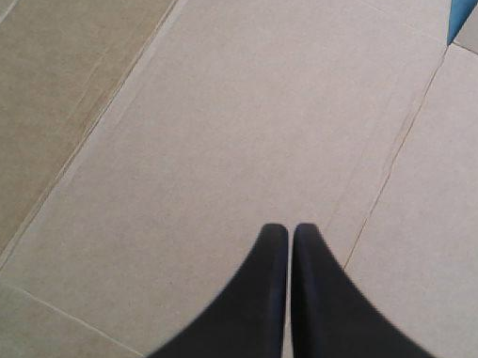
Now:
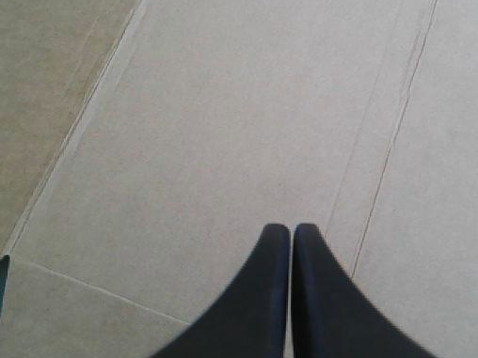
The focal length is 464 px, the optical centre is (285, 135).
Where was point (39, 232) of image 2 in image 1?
[27, 258]
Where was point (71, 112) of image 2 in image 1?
[70, 142]
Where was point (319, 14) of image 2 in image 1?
[320, 80]
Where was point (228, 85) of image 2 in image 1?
[225, 137]
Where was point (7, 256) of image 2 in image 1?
out of view
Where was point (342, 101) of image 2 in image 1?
[330, 170]
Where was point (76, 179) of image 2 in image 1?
[68, 211]
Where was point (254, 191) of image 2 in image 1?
[236, 245]
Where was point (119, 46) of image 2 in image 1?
[124, 82]
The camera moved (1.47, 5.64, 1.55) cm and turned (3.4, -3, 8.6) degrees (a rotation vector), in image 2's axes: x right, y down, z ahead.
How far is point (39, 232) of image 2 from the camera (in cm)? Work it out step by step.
Same point in image 1: (27, 258)
Lens distortion: small
With the camera's turn undone = (27, 258) rotated by (-3.4, 3, -8.6) degrees = (76, 320)
Shift in y = 320 − 232 = 88 px
Pixels from centre = 320 − 135 = 185 px
Depth = (focal length × move down − pixels from centre × move ahead) / shift = (464 × 5.64 − 185 × 1.55) / 88 = (2616.96 − 286.75) / 88 = 2330.21 / 88 = 26.5 cm
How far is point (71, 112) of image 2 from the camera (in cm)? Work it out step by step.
Same point in image 1: (70, 142)
Lens distortion: small
With the camera's turn undone = (70, 142) rotated by (-3.4, 3, -8.6) degrees = (103, 199)
Shift in y = 199 − 112 = 87 px
Pixels from centre = 199 − 135 = 64 px
Depth = (focal length × move down − pixels from centre × move ahead) / shift = (464 × 5.64 − 64 × 1.55) / 87 = (2616.96 − 99.2) / 87 = 2517.76 / 87 = 28.9 cm
